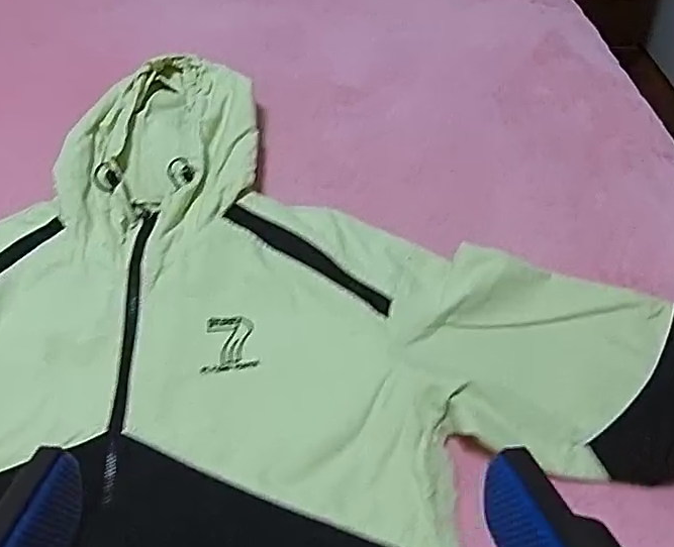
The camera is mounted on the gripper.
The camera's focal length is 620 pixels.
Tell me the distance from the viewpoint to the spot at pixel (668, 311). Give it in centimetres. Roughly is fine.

54

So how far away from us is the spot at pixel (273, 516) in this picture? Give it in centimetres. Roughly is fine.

43

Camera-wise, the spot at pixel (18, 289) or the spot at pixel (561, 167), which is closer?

spot at pixel (18, 289)

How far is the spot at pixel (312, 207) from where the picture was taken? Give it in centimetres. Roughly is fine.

65

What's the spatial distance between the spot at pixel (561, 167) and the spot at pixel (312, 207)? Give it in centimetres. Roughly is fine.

30

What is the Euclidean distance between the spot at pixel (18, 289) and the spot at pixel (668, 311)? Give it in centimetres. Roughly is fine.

65

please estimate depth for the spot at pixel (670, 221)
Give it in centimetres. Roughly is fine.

64

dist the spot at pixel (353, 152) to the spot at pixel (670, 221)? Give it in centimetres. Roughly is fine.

38

